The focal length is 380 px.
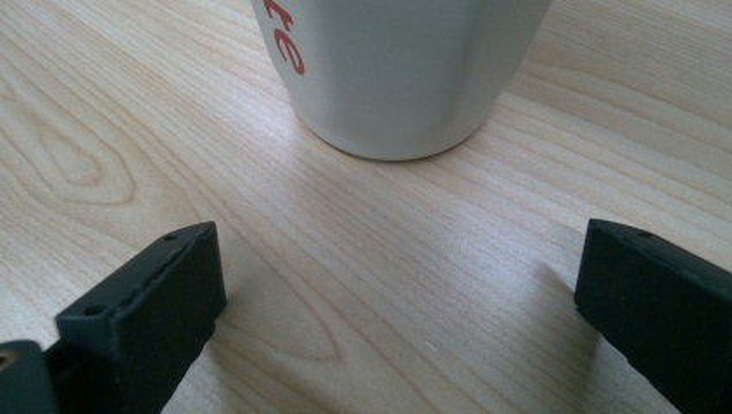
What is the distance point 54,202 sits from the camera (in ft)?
0.36

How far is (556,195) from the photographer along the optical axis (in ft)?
0.37

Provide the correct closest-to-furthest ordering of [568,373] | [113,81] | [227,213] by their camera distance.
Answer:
1. [568,373]
2. [227,213]
3. [113,81]

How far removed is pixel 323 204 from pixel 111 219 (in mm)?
62

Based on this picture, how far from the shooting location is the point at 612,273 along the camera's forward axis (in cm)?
7.2

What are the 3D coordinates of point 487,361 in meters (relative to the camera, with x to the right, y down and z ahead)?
(0.030, 0.038, 0.091)

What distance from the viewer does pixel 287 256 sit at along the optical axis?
103 mm

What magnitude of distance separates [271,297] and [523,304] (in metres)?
0.07

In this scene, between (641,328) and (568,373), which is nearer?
(641,328)

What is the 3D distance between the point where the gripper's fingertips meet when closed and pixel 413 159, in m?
0.02

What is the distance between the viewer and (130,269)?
6.1 centimetres

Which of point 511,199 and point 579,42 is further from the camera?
point 579,42

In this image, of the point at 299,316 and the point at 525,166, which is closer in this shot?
the point at 299,316

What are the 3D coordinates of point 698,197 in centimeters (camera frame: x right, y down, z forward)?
(9.9, -0.3, 11.1)

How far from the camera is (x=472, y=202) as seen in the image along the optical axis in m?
0.11

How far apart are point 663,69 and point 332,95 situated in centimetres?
12.5

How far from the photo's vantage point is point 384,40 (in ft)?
0.24

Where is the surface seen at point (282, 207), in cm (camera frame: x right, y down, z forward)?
(-2.4, 0.0, 11.0)

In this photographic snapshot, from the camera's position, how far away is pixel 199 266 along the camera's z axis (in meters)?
0.07

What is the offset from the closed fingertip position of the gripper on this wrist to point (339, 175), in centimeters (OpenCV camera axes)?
(-1.7, -1.6, 0.3)

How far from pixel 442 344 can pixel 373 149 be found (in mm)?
56

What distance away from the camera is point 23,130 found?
12.4cm

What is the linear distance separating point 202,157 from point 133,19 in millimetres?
79

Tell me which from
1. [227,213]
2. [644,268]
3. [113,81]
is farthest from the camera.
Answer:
[113,81]

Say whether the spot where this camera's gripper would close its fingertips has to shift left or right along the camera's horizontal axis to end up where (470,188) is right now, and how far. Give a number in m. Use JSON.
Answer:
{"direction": "right", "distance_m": 0.023}

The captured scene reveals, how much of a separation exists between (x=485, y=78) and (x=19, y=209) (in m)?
0.14

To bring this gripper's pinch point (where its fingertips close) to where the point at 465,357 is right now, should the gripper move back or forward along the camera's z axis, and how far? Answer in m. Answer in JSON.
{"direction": "back", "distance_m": 0.021}
